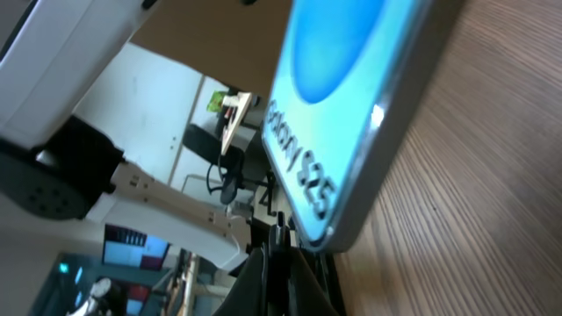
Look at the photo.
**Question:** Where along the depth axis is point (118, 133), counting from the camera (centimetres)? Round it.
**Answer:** Point (118, 133) sits about 291 centimetres away.

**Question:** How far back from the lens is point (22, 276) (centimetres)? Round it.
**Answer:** Roughly 293 centimetres.

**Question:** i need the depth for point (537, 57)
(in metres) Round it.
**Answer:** Roughly 0.26 metres.

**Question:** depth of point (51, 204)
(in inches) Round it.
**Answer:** Around 11 inches.

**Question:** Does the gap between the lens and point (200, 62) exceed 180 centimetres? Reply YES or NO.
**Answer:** NO.

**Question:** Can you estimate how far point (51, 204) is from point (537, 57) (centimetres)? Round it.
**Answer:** Straight line: 48 centimetres.

